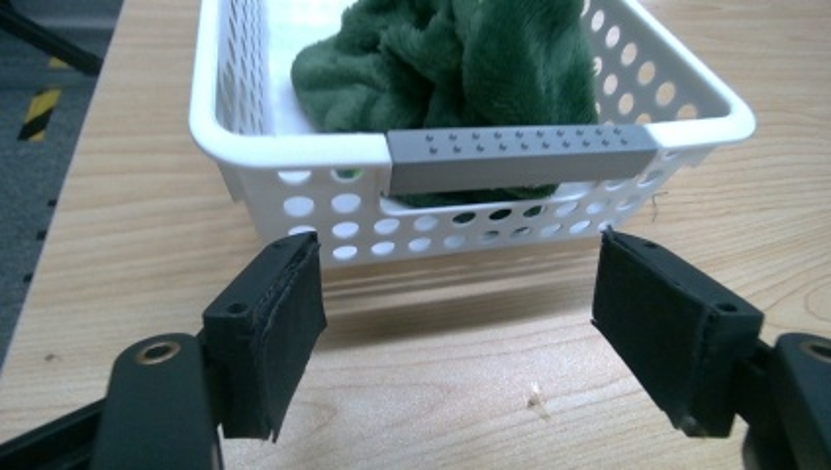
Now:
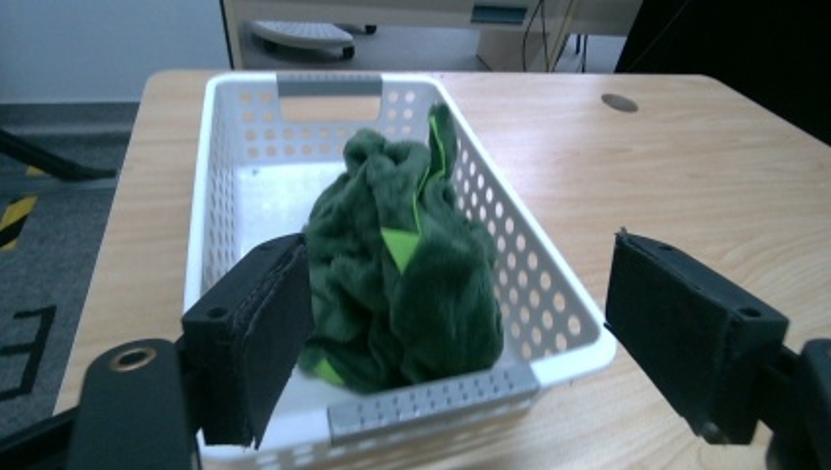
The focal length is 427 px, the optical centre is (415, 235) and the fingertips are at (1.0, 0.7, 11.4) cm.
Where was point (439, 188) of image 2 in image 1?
out of view
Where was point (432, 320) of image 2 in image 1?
[520, 59]
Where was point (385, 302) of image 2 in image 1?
[457, 50]
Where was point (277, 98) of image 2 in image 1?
out of view
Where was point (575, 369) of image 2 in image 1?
[701, 138]
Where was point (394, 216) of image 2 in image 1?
out of view
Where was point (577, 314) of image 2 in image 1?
[694, 99]
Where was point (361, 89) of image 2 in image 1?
out of view
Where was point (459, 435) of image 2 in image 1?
[523, 258]
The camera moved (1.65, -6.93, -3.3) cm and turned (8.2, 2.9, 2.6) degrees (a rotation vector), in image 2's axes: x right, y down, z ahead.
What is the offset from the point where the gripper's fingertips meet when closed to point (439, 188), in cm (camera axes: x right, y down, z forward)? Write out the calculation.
Match in image 1: out of view, so can't triangulate
Depth: about 21.2 cm
Right of the camera = (x - centre x) * depth / focal length = (439 - 415) * 21.2 / 427 = 1.2 cm
Down from the camera = (y - centre y) * depth / focal length = (188 - 235) * 21.2 / 427 = -2.3 cm
Offset = (right, down, depth) - fingertips = (1.2, -2.3, 21.2) - (1.0, 0.7, 11.4) = (0.2, -3.0, 9.8) cm
Between the fingers? no
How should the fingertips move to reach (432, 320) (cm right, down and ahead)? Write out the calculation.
Match in image 1: (520, 59)
Lens distortion: small
Without the rotation = (520, 59) rotated by (-8.2, -2.9, -2.6) degrees = (487, 125)
Shift in y = 125 - 320 = -195 px
Pixels from centre = 125 - 235 = -110 px
Depth = (focal length * move down - pixels from centre * move ahead) / shift = (427 * (-6.93) - (-110) * (-3.3)) / (-195) = (-2959.11 - 363) / (-195) = -3322.11 / (-195) = 17.0 cm
Right of the camera = (x - centre x) * depth / focal length = (432 - 415) * 17.0 / 427 = 0.7 cm
Down from the camera = (y - centre y) * depth / focal length = (320 - 235) * 17.0 / 427 = 3.4 cm
Offset = (right, down, depth) - fingertips = (0.7, 3.4, 17.0) - (1.0, 0.7, 11.4) = (-0.3, 2.7, 5.6) cm
Between the fingers? no
